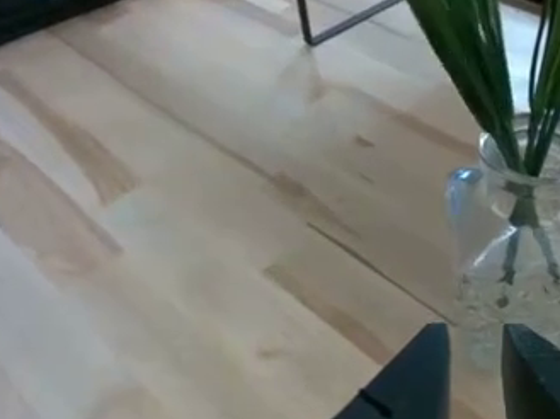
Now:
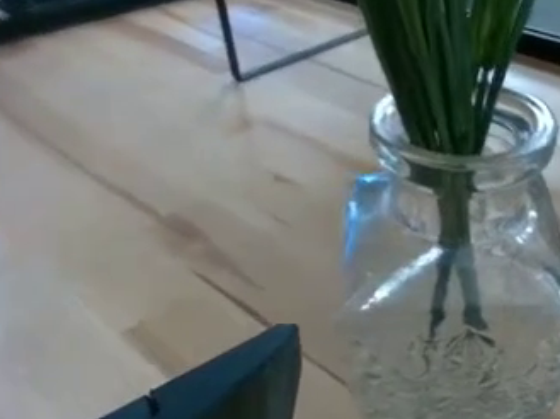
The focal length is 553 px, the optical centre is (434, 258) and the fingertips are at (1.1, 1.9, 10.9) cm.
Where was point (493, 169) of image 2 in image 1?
[556, 186]
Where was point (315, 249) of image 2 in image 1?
[399, 204]
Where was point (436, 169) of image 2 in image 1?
[520, 184]
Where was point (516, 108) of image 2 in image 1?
out of view
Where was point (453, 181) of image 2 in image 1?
[530, 190]
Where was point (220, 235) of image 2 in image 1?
[321, 192]
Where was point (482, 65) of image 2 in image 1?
[546, 107]
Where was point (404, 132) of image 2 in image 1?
[502, 158]
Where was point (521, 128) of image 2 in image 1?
out of view
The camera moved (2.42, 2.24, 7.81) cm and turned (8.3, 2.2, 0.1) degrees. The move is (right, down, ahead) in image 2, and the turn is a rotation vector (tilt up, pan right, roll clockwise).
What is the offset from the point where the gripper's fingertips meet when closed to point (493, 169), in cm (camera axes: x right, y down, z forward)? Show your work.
Match in image 1: (556, 186)
Lens distortion: small
Corrected for the turn = (556, 186) rotated by (-8.3, -2.2, -0.1) degrees = (533, 267)
Parallax in y = 267 - 169 = 98 px
Pixels from centre = 267 - 258 = 9 px
Depth = (focal length * move down - pixels from centre * move ahead) / parallax = (553 * 2.24 - 9 * 7.81) / 98 = (1238.72 - 70.29) / 98 = 1168.43 / 98 = 11.9 cm
Right of the camera = (x - centre x) * depth / focal length = (493 - 434) * 11.9 / 553 = 1.3 cm
Down from the camera = (y - centre y) * depth / focal length = (169 - 258) * 11.9 / 553 = -1.9 cm
Offset = (right, down, depth) - fingertips = (1.3, -1.9, 11.9) - (1.1, 1.9, 10.9) = (0.2, -3.8, 1.0) cm
If I closed now, would that point be between the fingertips? no
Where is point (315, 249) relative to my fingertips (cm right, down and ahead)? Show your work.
Match in image 1: (399, 204)
Lens distortion: small
Corrected for the turn = (399, 204) rotated by (-8.3, -2.2, -0.1) degrees = (378, 284)
Parallax in x = 378 - 315 = 63 px
Pixels from centre = 378 - 434 = -56 px
Depth = (focal length * move right - pixels from centre * move ahead) / parallax = (553 * 2.42 - (-56) * 7.81) / 63 = (1338.26 - (-437.36)) / 63 = 1775.62 / 63 = 28.2 cm
Right of the camera = (x - centre x) * depth / focal length = (315 - 434) * 28.2 / 553 = -6.1 cm
Down from the camera = (y - centre y) * depth / focal length = (249 - 258) * 28.2 / 553 = -0.5 cm
Offset = (right, down, depth) - fingertips = (-6.1, -0.5, 28.2) - (1.1, 1.9, 10.9) = (-7.2, -2.4, 17.3) cm
If I closed now, would that point be between the fingertips? no
